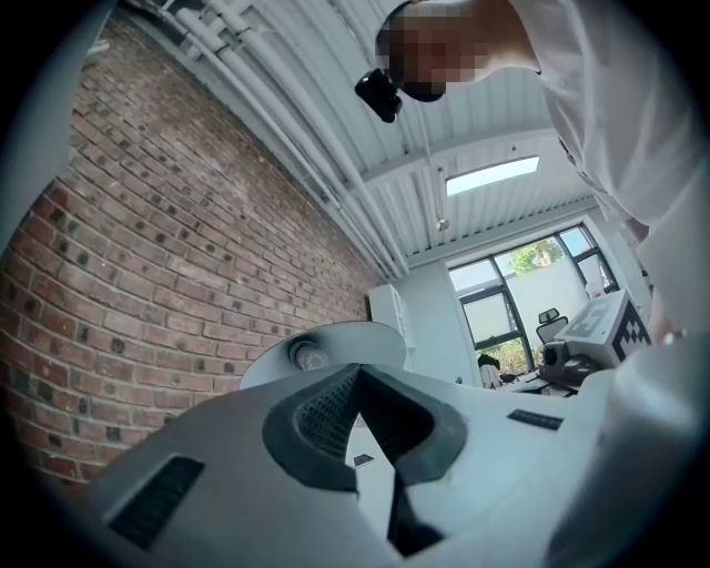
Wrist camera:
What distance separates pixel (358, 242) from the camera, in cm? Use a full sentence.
The distance between the lens and pixel (358, 242) is 216.7 cm.
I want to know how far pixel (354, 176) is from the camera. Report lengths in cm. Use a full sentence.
The distance from the camera to pixel (354, 176) is 132.5 cm.
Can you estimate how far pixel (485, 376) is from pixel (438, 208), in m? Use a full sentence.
Measured in 3D, the distance from pixel (438, 208) to pixel (485, 376) is 2.602 m.
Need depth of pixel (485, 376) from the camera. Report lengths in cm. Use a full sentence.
The distance from the camera to pixel (485, 376) is 196.9 cm.
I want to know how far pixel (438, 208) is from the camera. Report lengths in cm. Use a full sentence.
From where the picture was taken, pixel (438, 208) is about 216.8 cm away.
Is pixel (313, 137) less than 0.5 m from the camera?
No
